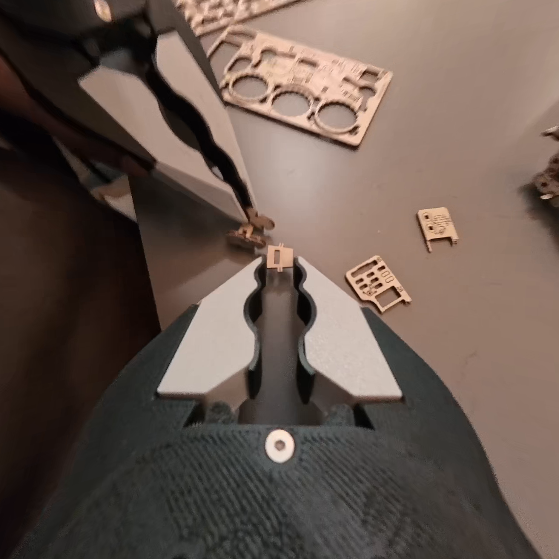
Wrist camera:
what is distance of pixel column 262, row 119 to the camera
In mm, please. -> about 207 millimetres
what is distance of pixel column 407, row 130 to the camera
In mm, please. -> about 201 millimetres
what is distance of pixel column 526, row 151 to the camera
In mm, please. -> about 193 millimetres
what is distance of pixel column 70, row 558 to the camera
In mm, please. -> about 37 millimetres
